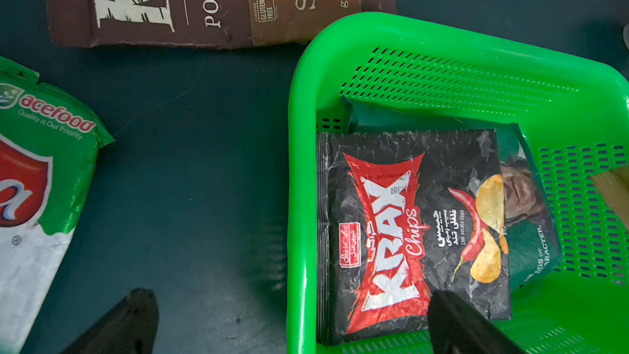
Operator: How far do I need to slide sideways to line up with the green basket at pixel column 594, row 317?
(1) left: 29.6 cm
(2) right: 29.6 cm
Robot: 2
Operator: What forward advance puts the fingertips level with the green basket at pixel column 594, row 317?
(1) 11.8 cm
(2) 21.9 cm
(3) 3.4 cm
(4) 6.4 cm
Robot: 1
